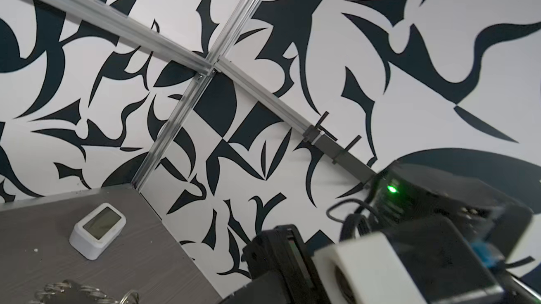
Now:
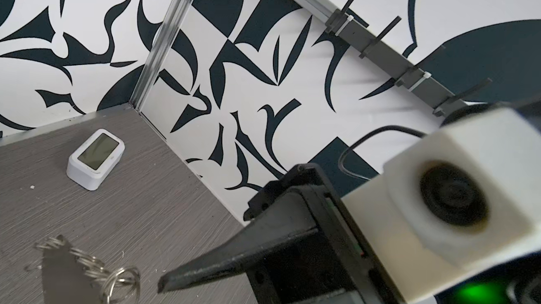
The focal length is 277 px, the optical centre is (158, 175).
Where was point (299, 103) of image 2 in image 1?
[284, 197]
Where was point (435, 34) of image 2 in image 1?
[389, 151]
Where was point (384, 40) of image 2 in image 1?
[351, 152]
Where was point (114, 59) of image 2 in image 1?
[124, 144]
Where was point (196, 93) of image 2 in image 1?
[193, 181]
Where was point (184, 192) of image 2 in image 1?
[178, 272]
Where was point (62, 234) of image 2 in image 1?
[60, 301]
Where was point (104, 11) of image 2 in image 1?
[122, 107]
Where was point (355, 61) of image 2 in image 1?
[329, 166]
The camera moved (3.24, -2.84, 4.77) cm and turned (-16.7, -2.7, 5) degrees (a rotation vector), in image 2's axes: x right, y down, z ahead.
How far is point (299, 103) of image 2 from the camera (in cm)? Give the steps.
In image 1: (284, 197)
Lens distortion: small
With the camera's turn undone = (284, 197) rotated by (16.7, 2.7, -5) degrees = (302, 103)
Disparity in x = 302 - 299 = 3 px, too small to triangulate
Estimated depth ≈ 62.8 cm
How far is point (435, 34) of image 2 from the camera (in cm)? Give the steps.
In image 1: (389, 151)
Lens distortion: small, but non-square pixels can throw off triangulation
Estimated depth ≈ 46.9 cm
